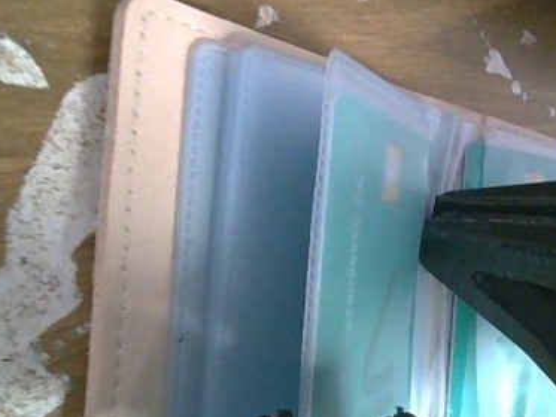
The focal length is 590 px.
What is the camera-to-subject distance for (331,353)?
0.107m

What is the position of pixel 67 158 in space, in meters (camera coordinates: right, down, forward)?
(-0.031, -0.007, 0.092)

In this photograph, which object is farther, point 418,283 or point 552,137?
point 552,137

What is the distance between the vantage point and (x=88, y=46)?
0.306 ft

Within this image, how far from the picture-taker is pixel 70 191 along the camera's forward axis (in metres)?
0.092

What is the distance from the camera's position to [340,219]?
108mm

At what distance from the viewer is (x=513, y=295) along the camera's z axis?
126mm

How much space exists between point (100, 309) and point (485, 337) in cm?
10.0

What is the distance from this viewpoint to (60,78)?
9.1cm

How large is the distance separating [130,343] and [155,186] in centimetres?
2.5

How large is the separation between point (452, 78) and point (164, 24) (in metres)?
0.081

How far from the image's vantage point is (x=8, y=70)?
8.7 centimetres

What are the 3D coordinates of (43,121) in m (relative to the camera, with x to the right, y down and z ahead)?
(-0.034, -0.013, 0.090)

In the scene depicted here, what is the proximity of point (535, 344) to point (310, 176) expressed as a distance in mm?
62

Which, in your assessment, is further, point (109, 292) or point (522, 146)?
point (522, 146)

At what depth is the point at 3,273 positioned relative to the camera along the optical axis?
3.41 inches

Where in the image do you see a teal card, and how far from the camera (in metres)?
(371, 295), 0.117 metres

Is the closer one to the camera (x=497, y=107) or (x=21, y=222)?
(x=21, y=222)
